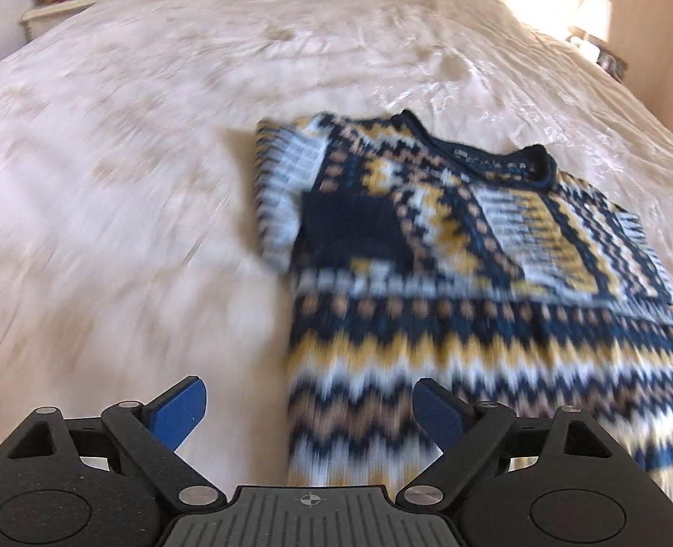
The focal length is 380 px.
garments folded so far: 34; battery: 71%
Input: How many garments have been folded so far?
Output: 34 garments
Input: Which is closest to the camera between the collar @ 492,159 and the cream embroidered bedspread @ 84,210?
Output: cream embroidered bedspread
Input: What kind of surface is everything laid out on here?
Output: A bed with a cream cover
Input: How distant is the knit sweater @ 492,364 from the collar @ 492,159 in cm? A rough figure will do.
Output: 26
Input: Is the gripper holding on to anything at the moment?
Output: No, its jaws are open and nothing is gripped between them.
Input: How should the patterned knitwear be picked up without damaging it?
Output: Pinch a folded edge gently and lift slowly, so the knit doesn't snag or stretch.
